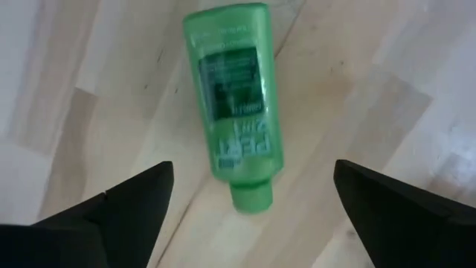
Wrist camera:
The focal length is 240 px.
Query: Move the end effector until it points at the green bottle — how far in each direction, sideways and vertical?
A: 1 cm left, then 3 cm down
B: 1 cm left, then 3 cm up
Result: B
